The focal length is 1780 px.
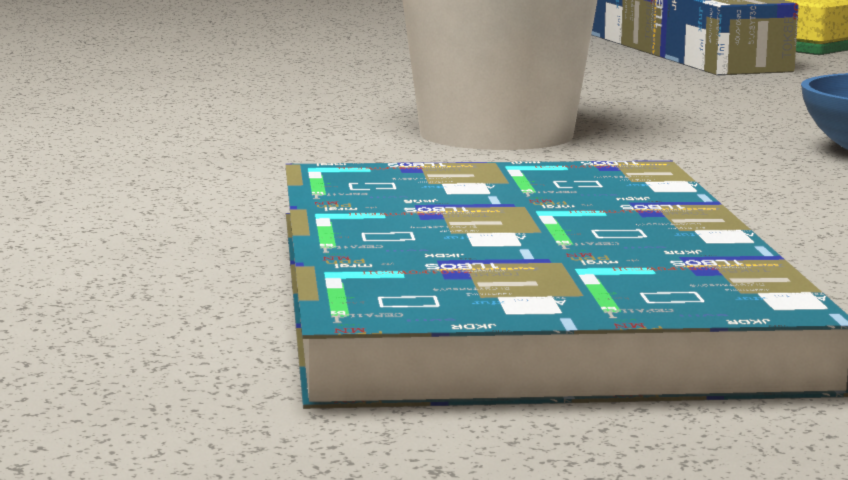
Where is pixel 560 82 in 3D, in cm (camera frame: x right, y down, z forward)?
(5.4, -6.2, 70.4)

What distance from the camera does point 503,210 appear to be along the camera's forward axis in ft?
1.724

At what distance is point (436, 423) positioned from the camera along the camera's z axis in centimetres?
39.9

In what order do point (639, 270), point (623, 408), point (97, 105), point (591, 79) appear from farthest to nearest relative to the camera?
point (591, 79), point (97, 105), point (639, 270), point (623, 408)

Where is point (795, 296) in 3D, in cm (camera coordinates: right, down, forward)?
(9.1, 1.4, 43.9)

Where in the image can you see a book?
[544, 289]

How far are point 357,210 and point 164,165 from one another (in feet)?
0.545

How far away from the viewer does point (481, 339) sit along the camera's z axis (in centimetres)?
41.0

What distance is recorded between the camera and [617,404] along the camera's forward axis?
16.26 inches

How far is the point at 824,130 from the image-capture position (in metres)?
0.696

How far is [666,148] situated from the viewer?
712mm

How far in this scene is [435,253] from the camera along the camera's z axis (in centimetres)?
47.6

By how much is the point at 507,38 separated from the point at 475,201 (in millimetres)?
166

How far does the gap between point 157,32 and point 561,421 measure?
2.219ft

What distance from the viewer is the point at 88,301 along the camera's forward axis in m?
0.491

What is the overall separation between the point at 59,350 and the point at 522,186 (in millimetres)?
170

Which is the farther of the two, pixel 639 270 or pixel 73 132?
pixel 73 132

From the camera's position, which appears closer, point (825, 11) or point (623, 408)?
point (623, 408)
